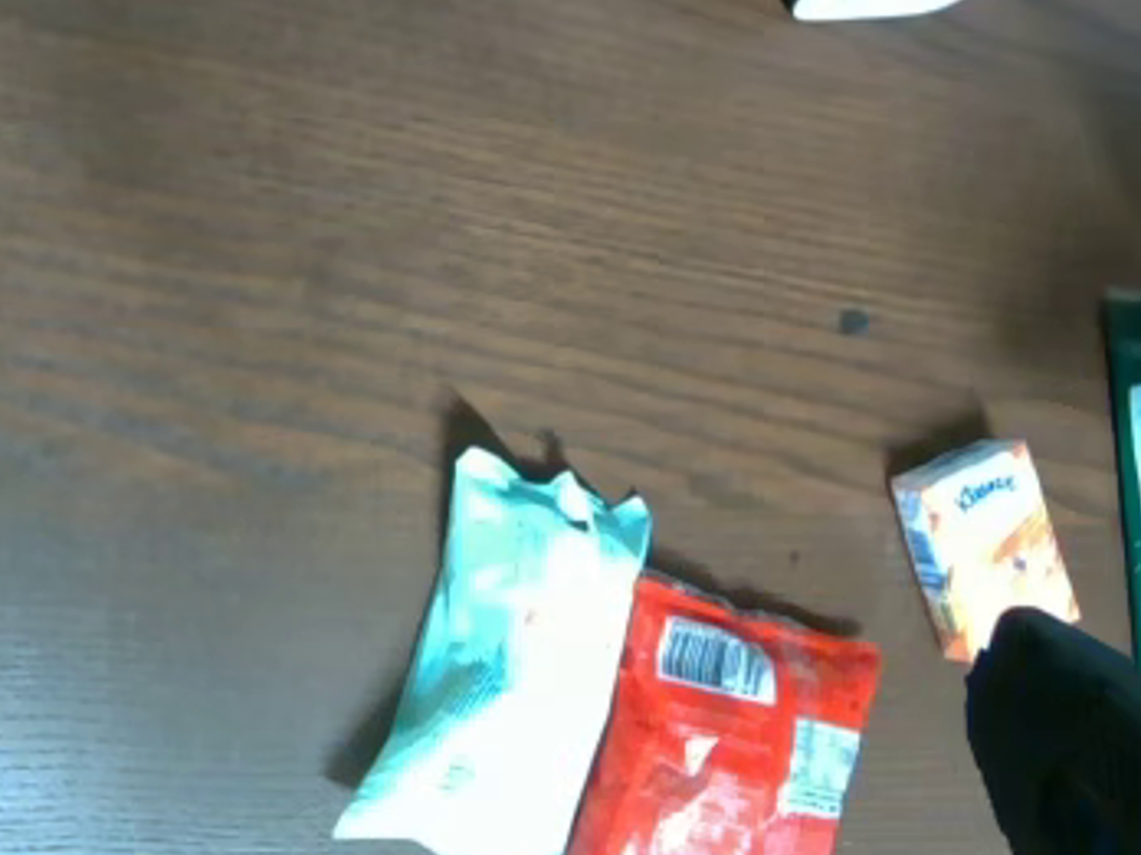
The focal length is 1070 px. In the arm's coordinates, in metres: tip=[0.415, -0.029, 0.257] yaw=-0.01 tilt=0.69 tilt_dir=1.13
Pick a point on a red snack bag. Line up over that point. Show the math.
Red snack bag: at (745, 686)
Spot straight below the gripper: (181, 515)
Gap right in the picture ~ 0.189 m
Gap up in the picture ~ -0.058 m
Picture right, in the arm's axes = (cos(yaw), sin(yaw)) = (cos(-0.01), sin(-0.01)) = (1.000, -0.010)
Picture up, in the arm's axes = (-sin(yaw), cos(yaw)) = (0.010, 1.000)
Move = gap right * picture right + gap up * picture up = 0.189 * (1.000, -0.010) + (-0.058) * (0.010, 1.000) = (0.188, -0.060) m
New position = tip + move = (0.415, -0.029) + (0.188, -0.060) = (0.603, -0.089) m
Distance to move = sqrt(0.188**2 + (-0.060)**2) = 0.197 m
Lined up to begin with (within 0.02 m)? 0.197 >= 0.02, so no
